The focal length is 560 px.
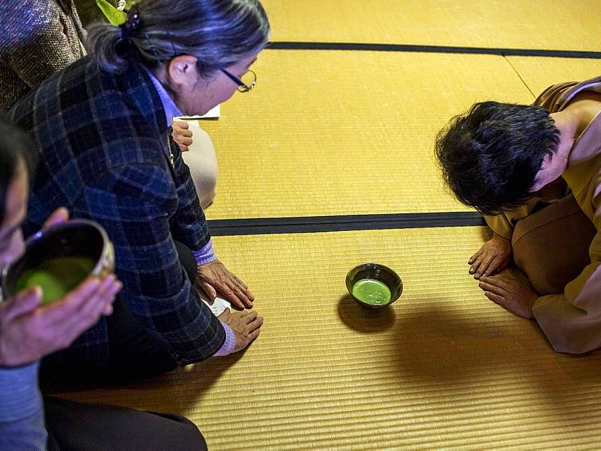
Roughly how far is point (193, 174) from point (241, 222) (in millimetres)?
237

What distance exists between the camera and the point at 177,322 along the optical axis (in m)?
1.39

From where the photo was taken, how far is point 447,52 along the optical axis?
9.53 ft

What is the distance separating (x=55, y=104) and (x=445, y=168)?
3.45 feet

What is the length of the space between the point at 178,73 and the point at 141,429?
0.79 metres

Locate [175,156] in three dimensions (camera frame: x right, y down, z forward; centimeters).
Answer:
(-37, -20, 167)

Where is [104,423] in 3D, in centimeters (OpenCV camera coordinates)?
(-43, 44, 125)

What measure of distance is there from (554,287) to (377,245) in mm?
602

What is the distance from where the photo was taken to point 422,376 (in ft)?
5.46

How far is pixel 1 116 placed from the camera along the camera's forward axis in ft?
2.80

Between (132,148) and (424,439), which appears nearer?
(132,148)

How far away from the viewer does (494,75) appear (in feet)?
9.16

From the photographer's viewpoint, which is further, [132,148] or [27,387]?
[132,148]

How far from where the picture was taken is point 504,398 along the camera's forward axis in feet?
5.34

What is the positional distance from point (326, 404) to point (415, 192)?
96cm

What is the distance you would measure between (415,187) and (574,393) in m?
0.93

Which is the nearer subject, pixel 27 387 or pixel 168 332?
pixel 27 387

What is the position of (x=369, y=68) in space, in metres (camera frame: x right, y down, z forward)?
(0.34, -0.77, 2.76)

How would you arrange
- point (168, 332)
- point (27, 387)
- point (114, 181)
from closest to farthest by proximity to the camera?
point (27, 387) < point (114, 181) < point (168, 332)

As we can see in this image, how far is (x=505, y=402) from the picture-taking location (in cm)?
162

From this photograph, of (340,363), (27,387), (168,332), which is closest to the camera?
(27,387)

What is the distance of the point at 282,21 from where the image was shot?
9.84 feet

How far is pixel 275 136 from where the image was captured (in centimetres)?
235
